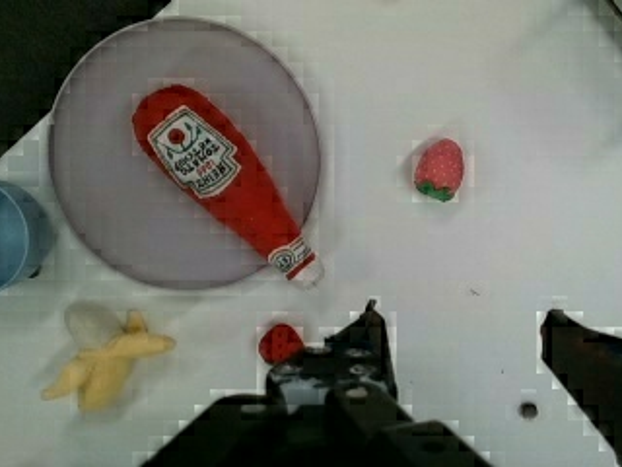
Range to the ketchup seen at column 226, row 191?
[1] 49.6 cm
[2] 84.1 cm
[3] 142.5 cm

1

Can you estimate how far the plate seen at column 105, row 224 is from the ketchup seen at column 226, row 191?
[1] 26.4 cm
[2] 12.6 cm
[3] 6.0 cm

2

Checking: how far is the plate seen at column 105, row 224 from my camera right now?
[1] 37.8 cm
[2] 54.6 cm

2

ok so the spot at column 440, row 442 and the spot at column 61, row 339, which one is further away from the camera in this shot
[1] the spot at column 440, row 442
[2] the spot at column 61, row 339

2

